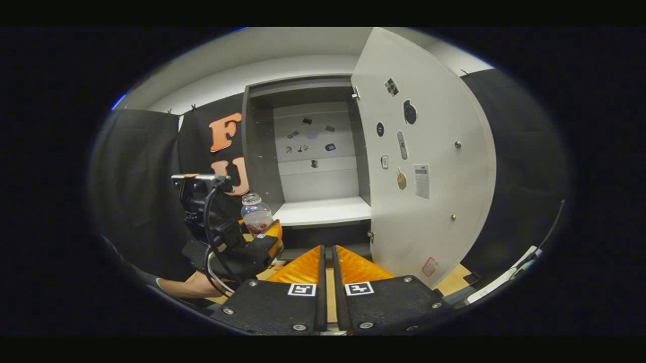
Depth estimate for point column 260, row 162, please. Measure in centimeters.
36.6 centimeters
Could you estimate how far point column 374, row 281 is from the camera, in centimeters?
7.1 centimeters
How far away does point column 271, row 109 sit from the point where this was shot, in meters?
0.431 meters
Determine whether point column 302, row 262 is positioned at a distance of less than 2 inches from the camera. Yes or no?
No
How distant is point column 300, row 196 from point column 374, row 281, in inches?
18.1 inches
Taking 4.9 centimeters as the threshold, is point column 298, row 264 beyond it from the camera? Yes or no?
Yes
